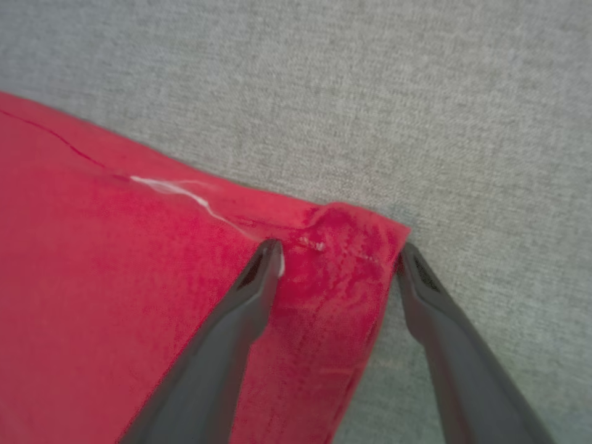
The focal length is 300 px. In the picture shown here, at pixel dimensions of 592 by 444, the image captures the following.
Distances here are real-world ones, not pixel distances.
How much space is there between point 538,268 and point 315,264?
69 mm

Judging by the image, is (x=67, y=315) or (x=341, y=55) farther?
(x=67, y=315)

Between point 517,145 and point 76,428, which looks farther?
point 76,428

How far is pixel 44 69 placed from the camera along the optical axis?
0.404 ft

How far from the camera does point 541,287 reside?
0.09 metres

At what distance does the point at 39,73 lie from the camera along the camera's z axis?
12.4 centimetres

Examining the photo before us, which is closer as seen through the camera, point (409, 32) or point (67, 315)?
point (409, 32)

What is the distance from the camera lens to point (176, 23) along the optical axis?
0.11 m

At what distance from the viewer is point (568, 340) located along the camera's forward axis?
8.5 cm

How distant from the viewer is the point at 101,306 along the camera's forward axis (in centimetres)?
12.3

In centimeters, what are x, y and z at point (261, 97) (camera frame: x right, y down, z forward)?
(-1.1, -4.2, 10.3)

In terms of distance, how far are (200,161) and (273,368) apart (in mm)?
77

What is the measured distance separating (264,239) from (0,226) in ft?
0.38

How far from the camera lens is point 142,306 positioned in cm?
11.8

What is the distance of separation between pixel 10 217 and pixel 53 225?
2.3 centimetres

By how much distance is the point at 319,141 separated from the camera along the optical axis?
99 millimetres

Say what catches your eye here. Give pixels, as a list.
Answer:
- loose white thread (190, 194)

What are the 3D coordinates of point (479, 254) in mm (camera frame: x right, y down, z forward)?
(57, 10, 90)
